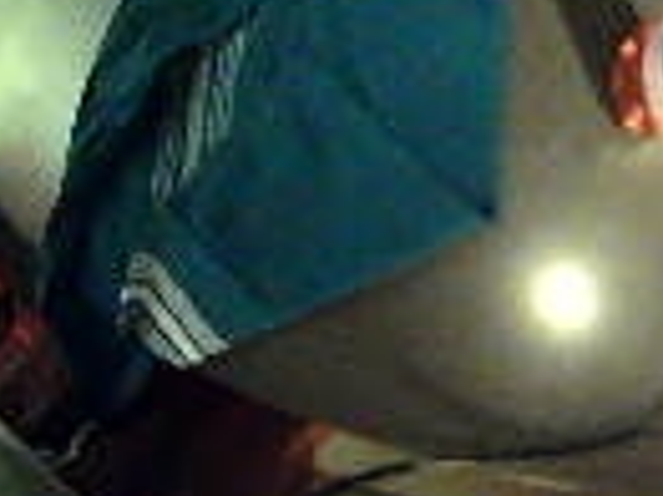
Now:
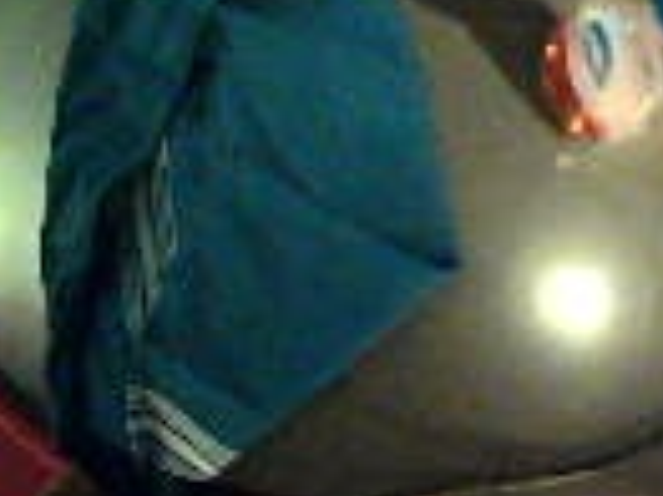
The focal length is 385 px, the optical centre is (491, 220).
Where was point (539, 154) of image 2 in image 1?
[589, 138]
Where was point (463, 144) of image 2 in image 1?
[526, 107]
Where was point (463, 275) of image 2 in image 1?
[496, 228]
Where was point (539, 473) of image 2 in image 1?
[501, 445]
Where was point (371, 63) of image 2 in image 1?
[464, 9]
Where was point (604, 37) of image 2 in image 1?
out of view
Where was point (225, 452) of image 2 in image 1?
[215, 342]
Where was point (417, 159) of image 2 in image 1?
[483, 108]
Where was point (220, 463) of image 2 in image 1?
[207, 351]
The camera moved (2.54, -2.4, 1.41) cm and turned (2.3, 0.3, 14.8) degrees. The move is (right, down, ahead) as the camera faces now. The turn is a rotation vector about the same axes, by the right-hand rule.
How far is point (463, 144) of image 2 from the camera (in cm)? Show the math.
In image 1: (526, 107)
Lens distortion: small
With the camera's turn undone = (526, 107) rotated by (-2.3, -0.3, -14.8) degrees = (496, 119)
Shift in x = 496 - 463 = 33 px
Pixels from centre = 496 - 491 = 5 px
Depth = (focal length * move right - pixels from centre * move ahead) / shift = (385 * 2.54 - 5 * 1.41) / 33 = (977.9 - 7.05) / 33 = 970.85 / 33 = 29.4 cm
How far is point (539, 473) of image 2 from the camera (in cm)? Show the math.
In image 1: (501, 445)
Lens distortion: too large to triangulate
Estimated depth ≈ 30.5 cm
